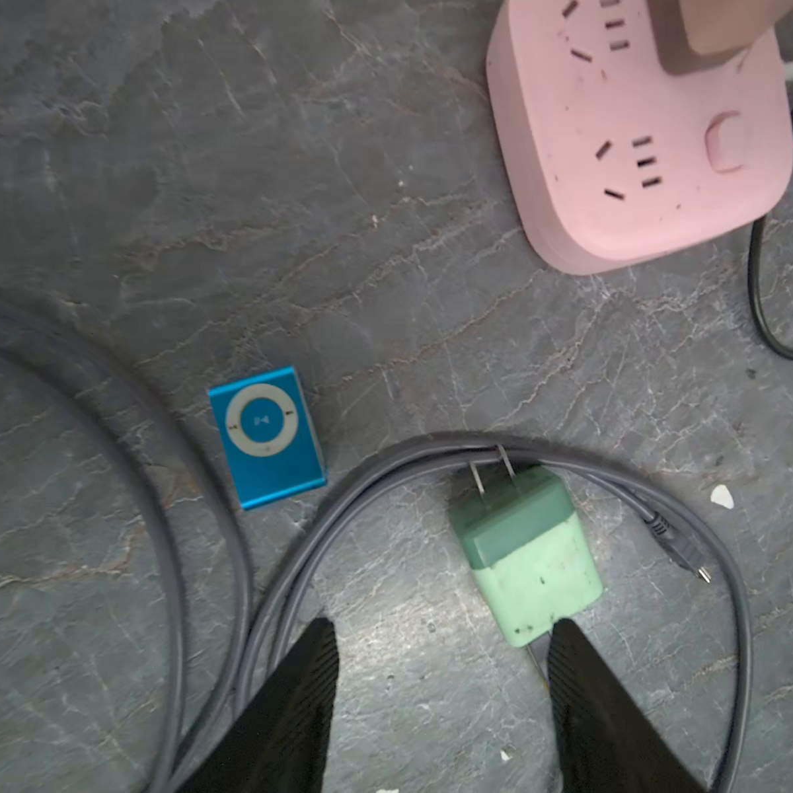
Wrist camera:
Q1. Will a move to the left bring the gripper farther from the pink adapter at (648, 158)?
A1. yes

Q2. What lateral direction should the gripper take to approach the green charger at (516, 524)?
A2. right

Q3. In the direction the gripper is pointing, would moving 4cm leave the fingertips short of the pink adapter at (648, 158)?
A3. yes

